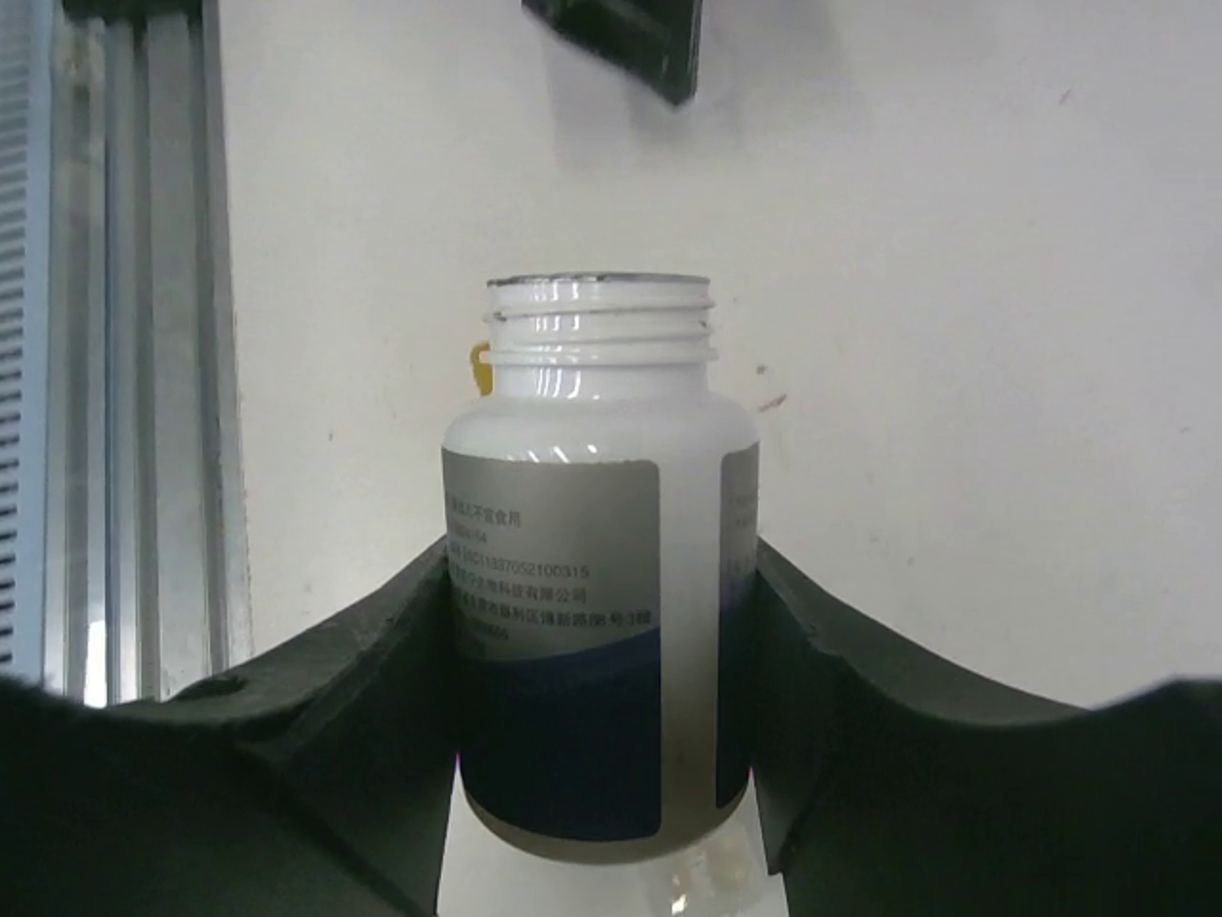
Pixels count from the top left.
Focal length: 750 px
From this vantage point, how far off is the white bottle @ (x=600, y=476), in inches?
3.8 in.
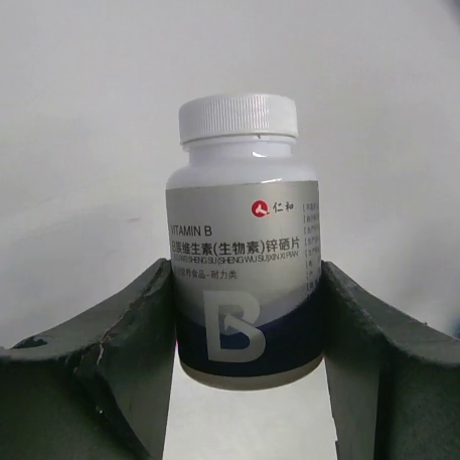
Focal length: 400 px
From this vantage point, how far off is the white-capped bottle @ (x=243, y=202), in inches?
4.3 in.
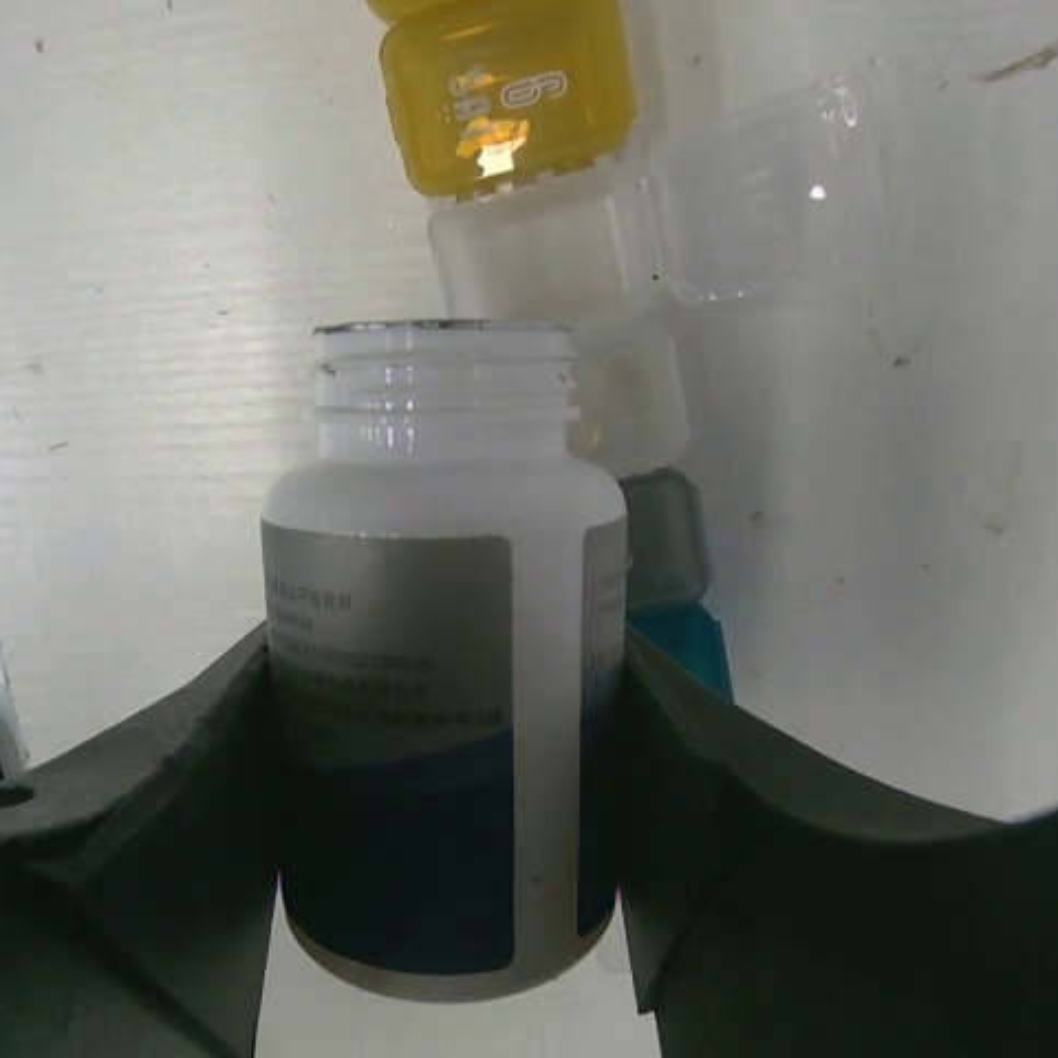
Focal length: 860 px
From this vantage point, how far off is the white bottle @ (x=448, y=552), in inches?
3.8 in.
